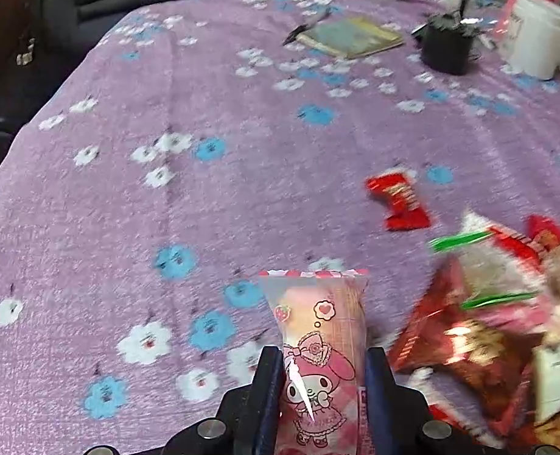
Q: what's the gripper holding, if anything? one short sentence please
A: it's holding a pink packet with a cartoon character on it.
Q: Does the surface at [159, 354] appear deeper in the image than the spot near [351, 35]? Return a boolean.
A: False
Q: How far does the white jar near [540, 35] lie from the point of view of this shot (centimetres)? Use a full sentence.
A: The camera is separated from the white jar near [540, 35] by 34.5 centimeters.
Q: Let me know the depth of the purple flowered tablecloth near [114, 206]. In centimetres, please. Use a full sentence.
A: Seen from the camera, the purple flowered tablecloth near [114, 206] lies at a depth of 22.8 centimeters.
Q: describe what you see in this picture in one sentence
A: a black gripper holds a pink cartoon packet over a purple flowery cloth, with shiny red wrappers and other packets on the right and a black pot and a white container at the back.
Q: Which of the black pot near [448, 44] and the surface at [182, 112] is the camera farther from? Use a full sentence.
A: Ranking the black pot near [448, 44] and the surface at [182, 112] by depth, the farther comes out as the black pot near [448, 44].
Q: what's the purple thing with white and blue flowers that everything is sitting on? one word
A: tablecloth
